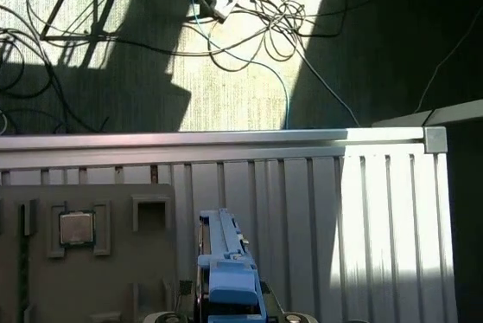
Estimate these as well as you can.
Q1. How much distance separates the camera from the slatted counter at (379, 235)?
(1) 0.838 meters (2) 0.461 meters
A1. (2) 0.461 meters

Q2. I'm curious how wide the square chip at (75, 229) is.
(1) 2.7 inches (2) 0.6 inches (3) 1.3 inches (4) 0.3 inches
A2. (3) 1.3 inches

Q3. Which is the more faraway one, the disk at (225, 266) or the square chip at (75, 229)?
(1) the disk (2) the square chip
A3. (2) the square chip

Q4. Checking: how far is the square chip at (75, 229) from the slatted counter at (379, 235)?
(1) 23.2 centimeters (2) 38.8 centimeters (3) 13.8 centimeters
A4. (2) 38.8 centimeters

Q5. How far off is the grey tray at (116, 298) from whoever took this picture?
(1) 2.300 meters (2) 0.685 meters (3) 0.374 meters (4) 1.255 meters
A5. (3) 0.374 meters

